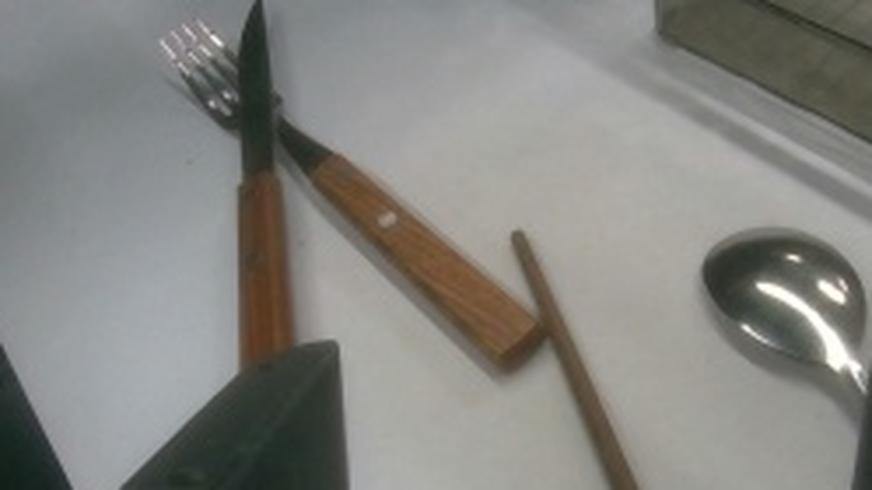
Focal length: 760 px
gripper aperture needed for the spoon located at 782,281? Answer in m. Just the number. 0.045
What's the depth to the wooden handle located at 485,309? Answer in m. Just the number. 0.205
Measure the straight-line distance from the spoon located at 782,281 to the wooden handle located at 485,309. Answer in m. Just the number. 0.081
